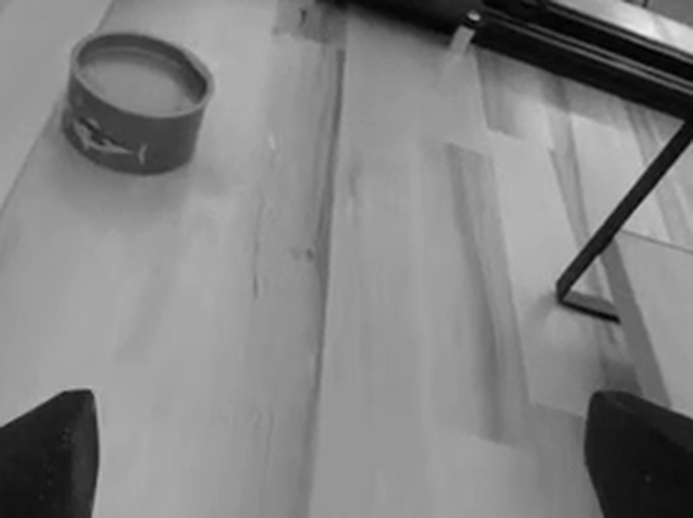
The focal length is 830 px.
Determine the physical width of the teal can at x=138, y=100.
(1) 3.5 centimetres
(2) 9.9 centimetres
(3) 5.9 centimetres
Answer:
3
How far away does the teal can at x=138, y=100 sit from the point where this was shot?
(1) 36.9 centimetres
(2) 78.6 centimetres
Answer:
1
